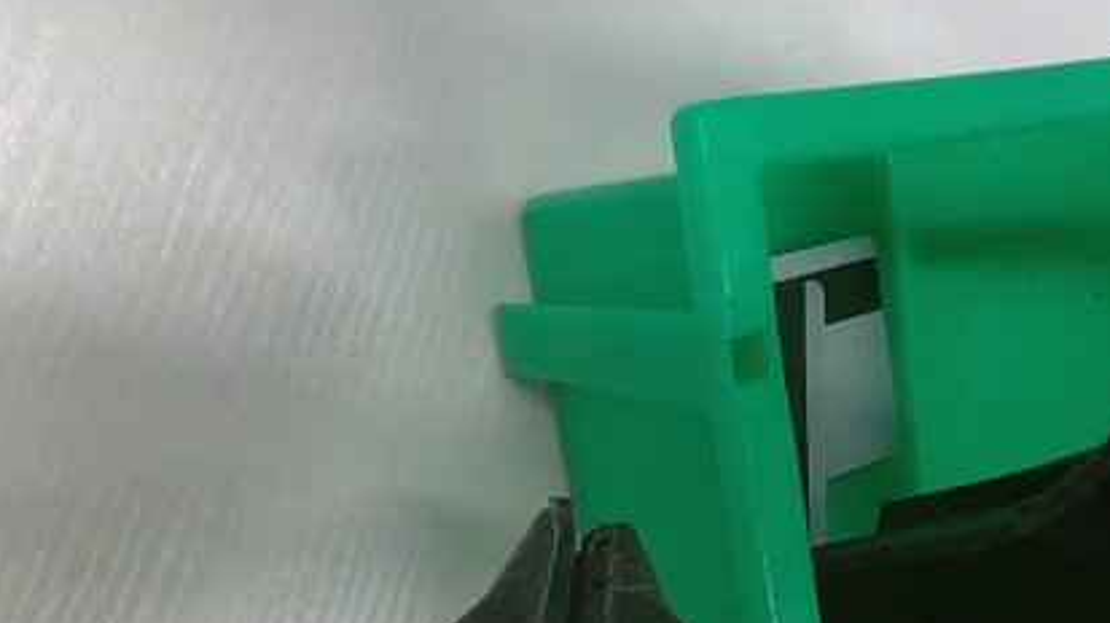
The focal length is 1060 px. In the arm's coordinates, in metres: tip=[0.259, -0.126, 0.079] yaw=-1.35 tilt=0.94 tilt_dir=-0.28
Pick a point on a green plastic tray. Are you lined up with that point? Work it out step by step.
Green plastic tray: pixel (1038, 205)
Where the gripper would land, going straight down: (423, 484)
Error right in the image ≈ 0.122 m
Error up in the image ≈ 0.056 m
Image right, in the arm's axes = (cos(yaw), sin(yaw)) = (cos(-1.35), sin(-1.35)) = (0.219, -0.976)
Image up, in the arm's axes = (-sin(yaw), cos(yaw)) = (0.976, 0.219)
Move = error right × image right + error up × image up = 0.122 × (0.219, -0.976) + 0.056 × (0.976, 0.219) = (0.081, -0.107) m
Target = tip + move = (0.259, -0.126) + (0.081, -0.107) = (0.340, -0.233) m
Length of the move = √(0.081² + (-0.107)²) = 0.134 m
Lined up (within 0.02 m)? 0.134 ≥ 0.02, so no
